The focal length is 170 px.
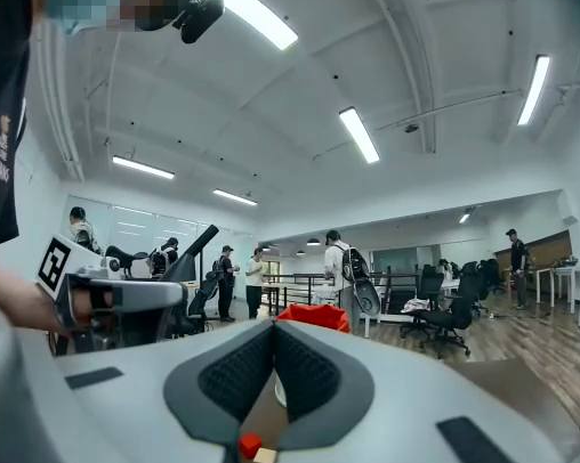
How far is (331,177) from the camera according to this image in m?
4.40

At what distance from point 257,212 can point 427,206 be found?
5.04 meters

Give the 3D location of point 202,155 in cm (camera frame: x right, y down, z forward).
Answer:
(-204.0, -181.6, 358.8)

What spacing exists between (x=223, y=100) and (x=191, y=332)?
134.56 inches

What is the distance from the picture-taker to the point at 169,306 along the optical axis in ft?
0.46

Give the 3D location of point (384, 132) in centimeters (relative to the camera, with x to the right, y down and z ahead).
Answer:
(175.4, -182.6, 274.5)

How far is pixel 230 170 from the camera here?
4.14m

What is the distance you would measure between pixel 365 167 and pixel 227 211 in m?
4.12

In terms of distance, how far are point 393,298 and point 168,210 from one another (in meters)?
6.18

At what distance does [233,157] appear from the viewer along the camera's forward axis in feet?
12.63

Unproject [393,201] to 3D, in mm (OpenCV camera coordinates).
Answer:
(2241, -663, 3424)

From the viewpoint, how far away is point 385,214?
3.53 meters

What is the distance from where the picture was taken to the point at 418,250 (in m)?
4.27

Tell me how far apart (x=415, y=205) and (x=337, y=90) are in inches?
102.73

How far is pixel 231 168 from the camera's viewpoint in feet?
13.64

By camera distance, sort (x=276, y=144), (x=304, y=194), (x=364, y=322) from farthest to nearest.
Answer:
(x=304, y=194), (x=276, y=144), (x=364, y=322)

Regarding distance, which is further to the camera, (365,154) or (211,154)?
(211,154)

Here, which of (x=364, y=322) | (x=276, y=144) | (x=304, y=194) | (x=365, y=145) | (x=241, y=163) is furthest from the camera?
(x=304, y=194)

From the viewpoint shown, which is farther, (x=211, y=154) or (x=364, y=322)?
(x=211, y=154)

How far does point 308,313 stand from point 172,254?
9.074 ft

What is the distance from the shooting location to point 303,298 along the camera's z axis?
4.20 metres

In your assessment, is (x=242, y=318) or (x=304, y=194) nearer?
(x=242, y=318)

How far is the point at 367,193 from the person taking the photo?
150.08 inches
